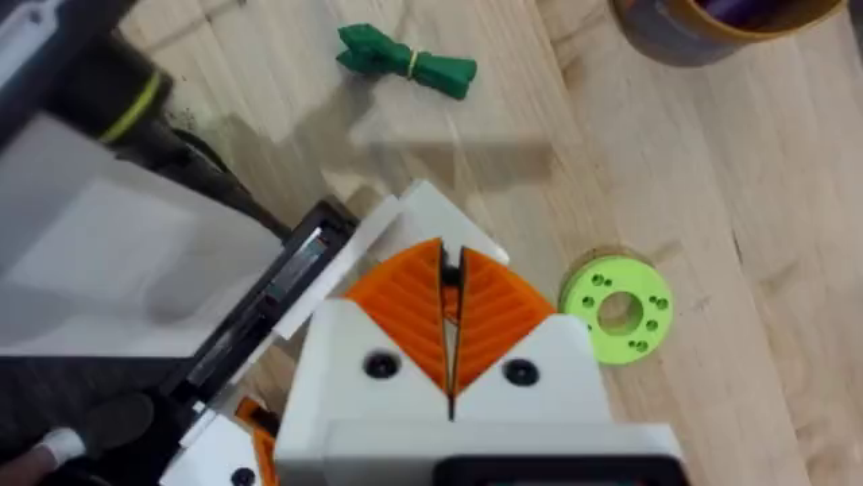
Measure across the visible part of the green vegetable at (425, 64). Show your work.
True size ≈ 9.4 cm
Edges: (343, 43), (474, 77)
Apparent size = √((474 - 343)² + (77 - 43)²) = 135 px
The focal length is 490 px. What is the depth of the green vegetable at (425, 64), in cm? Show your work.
Distance = focal length × true size / apparent size = 490 × 9.4 / 135 = 34.1 cm
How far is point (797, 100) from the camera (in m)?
0.391
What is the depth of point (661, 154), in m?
0.391
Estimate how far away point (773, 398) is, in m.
0.432
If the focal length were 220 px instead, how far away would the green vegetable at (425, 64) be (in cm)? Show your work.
Distance = focal length × true size / apparent size = 220 × 9.4 / 135 = 15.3 cm
